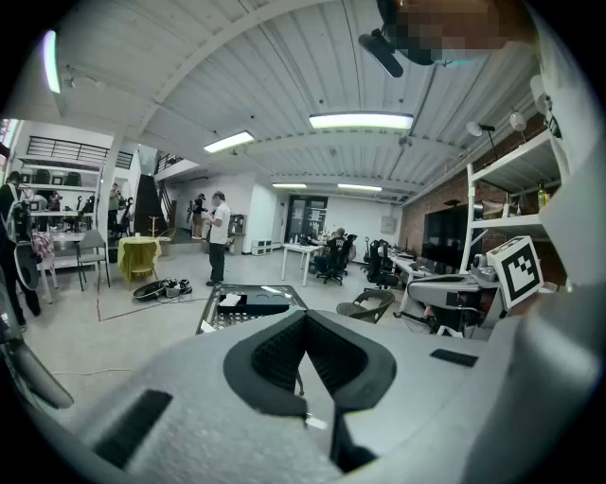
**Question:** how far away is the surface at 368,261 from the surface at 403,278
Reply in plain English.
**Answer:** The distance from the surface at 403,278 to the surface at 368,261 is 1.46 m.

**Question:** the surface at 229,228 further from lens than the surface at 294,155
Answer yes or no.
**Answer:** Yes

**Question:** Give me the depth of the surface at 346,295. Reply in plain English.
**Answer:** The photo places the surface at 346,295 at a depth of 2.63 m.

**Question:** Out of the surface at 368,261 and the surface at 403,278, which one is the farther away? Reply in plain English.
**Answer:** Looking at the surface at 368,261 and the surface at 403,278, the one further back is the surface at 368,261.

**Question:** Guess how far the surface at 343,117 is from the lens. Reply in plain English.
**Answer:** Along the camera's viewing axis, the surface at 343,117 is 1.32 m out.

